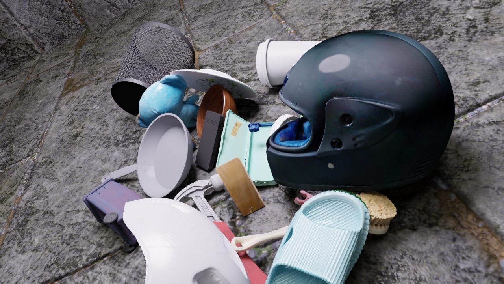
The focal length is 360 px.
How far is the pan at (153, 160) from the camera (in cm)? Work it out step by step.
Edge pixels: (167, 113), (105, 181)
Real size ~ 23.1 cm
Size in pixels = sqrt((167 - 105)**2 + (181 - 113)**2) = 92 px
Distance = focal length * real size / size in pixels = 360 * 23.1 / 92 = 90.4 cm
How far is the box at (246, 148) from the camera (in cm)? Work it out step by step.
Edge pixels: (227, 111), (275, 184)
Real size ~ 19.3 cm
Size in pixels = sqrt((275 - 227)**2 + (184 - 111)**2) = 87 px
Distance = focal length * real size / size in pixels = 360 * 19.3 / 87 = 79.9 cm
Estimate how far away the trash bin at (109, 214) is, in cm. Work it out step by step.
Edge pixels: (85, 195), (135, 248)
Real size ~ 16.2 cm
Size in pixels = sqrt((135 - 85)**2 + (248 - 195)**2) = 73 px
Distance = focal length * real size / size in pixels = 360 * 16.2 / 73 = 79.9 cm
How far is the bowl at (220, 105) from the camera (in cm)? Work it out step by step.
Edge pixels: (196, 126), (235, 101)
Real size ~ 11.8 cm
Size in pixels = sqrt((235 - 196)**2 + (126 - 101)**2) = 46 px
Distance = focal length * real size / size in pixels = 360 * 11.8 / 46 = 92.3 cm
